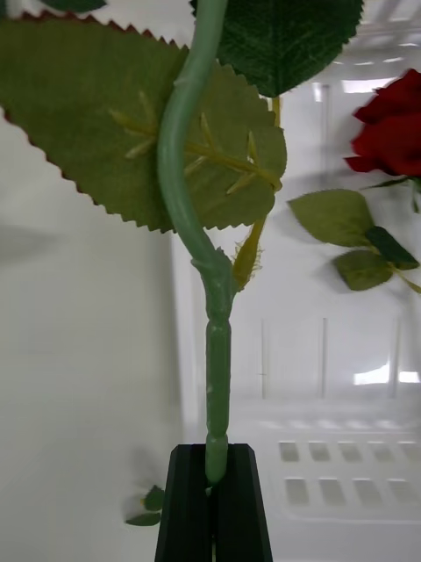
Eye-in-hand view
[request] How far is the surface at (352,391) from where the picture was taken?
[reply] Approximately 29.6 centimetres.
[request] How far is the surface at (274,383) from where the picture was taken?
[reply] Approximately 30.1 centimetres.
[request] How far is the surface at (342,336) from where the picture was taken?
[reply] Approximately 28.8 centimetres.
[request] How far is the surface at (274,291) from where the picture was taken?
[reply] Approximately 28.5 centimetres.
[request] How far is the surface at (330,491) from where the picture was taken?
[reply] Approximately 25.5 centimetres.
